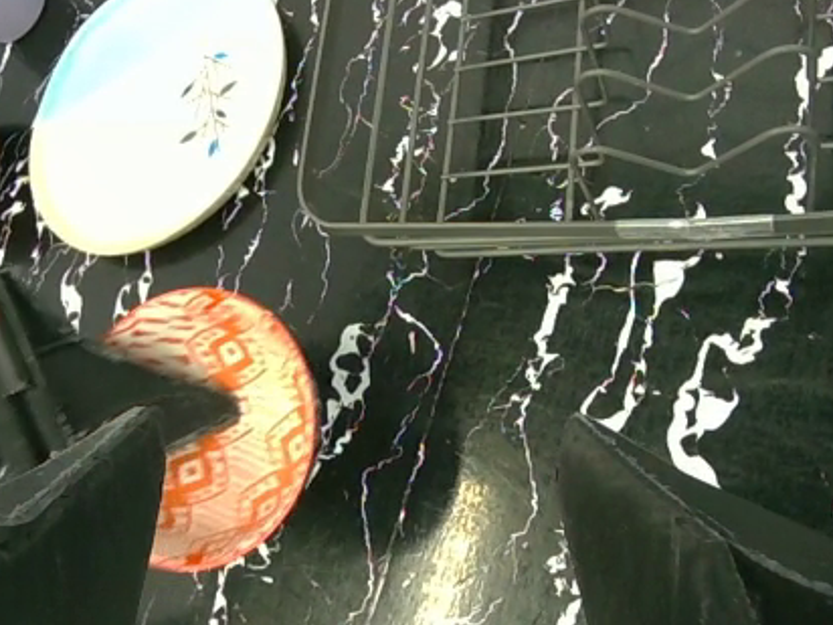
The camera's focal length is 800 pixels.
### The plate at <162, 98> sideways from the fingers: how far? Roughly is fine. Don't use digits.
left one hundred twenty-eight millimetres

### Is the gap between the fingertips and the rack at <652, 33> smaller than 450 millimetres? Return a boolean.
true

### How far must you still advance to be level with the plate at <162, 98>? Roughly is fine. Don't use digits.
three hundred seventy-one millimetres

